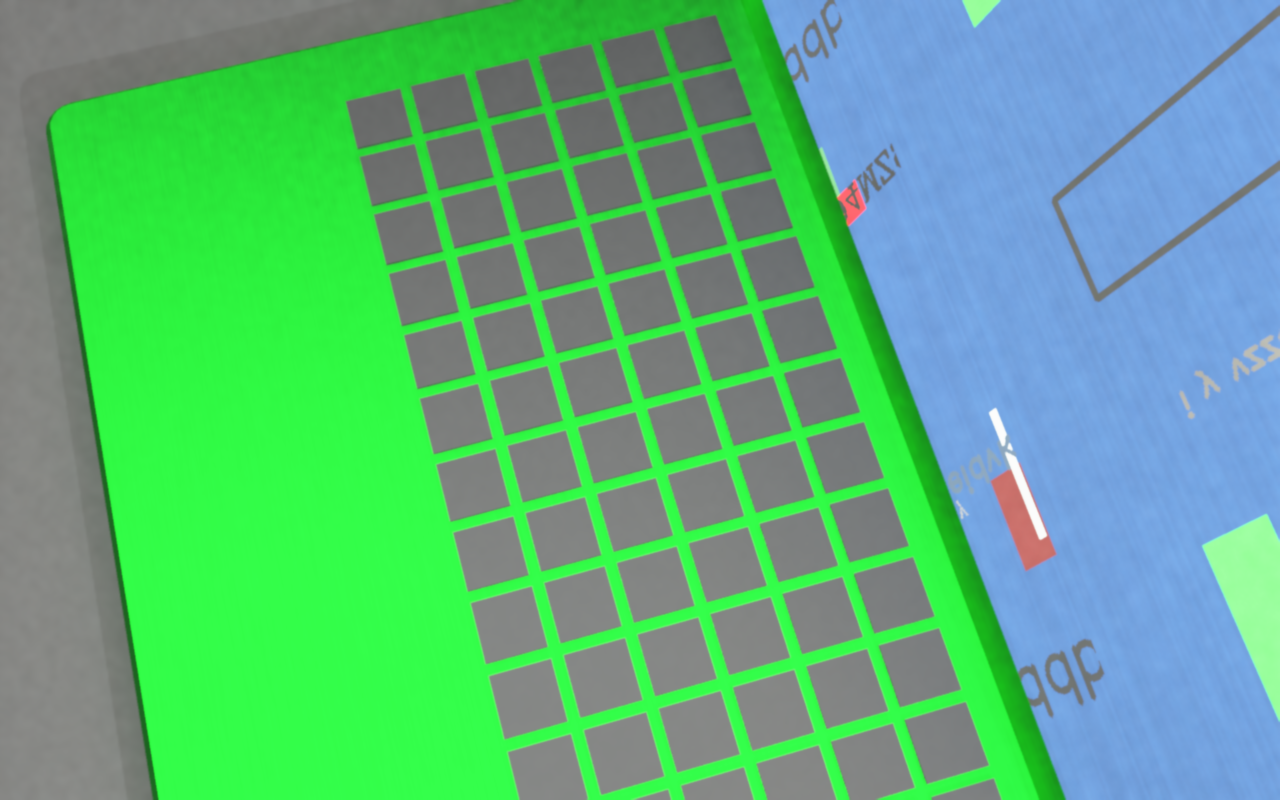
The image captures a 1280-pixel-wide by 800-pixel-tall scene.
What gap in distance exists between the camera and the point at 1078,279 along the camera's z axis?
326mm

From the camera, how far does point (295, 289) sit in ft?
1.30

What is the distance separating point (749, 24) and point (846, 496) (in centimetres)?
14.7

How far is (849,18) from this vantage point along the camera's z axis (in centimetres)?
38.8

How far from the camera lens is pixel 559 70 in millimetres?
421

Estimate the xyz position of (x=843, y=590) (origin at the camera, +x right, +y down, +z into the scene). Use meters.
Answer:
(0.051, 0.048, 0.366)

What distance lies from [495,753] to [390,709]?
28 mm

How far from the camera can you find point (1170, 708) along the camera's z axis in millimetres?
312

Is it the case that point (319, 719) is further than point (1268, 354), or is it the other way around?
point (319, 719)

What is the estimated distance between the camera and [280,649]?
36.0 centimetres

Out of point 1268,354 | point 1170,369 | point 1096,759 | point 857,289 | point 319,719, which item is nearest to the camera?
point 1268,354

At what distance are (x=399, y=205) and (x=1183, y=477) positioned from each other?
0.718 ft

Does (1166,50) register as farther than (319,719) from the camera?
No

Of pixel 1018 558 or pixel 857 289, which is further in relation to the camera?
pixel 857 289

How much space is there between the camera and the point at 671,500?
37.5 centimetres

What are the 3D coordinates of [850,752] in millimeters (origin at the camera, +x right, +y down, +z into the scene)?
(51, 85, 351)

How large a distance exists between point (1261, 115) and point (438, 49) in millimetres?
234

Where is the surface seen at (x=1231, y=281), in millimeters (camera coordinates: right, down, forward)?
(118, -24, 291)

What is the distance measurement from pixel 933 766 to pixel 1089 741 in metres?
0.04

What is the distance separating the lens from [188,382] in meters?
0.39

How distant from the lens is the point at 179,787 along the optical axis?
1.140ft

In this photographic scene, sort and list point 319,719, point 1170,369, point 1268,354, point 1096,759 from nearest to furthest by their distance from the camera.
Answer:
point 1268,354 < point 1170,369 < point 1096,759 < point 319,719

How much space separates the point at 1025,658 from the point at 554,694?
114 millimetres
